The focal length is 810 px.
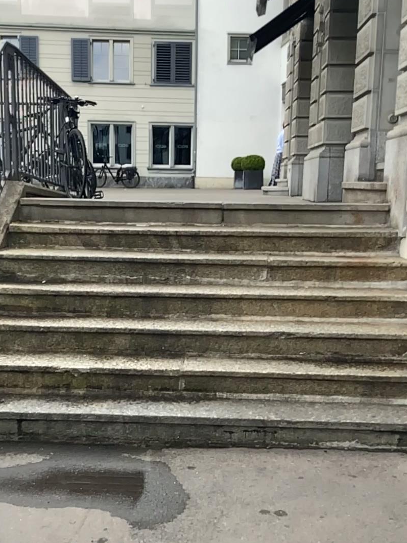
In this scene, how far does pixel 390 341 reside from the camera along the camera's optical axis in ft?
16.1

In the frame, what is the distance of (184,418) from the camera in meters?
4.19

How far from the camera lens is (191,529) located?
3.15 m

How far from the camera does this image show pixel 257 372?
4.55 metres

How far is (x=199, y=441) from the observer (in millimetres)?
4189

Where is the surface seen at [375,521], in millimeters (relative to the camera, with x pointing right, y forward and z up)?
(706, 3269, -1025)

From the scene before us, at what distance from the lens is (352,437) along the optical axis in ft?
14.0

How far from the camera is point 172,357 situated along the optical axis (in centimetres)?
480

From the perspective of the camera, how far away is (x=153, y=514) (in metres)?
3.25

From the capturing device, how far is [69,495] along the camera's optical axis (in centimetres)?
347
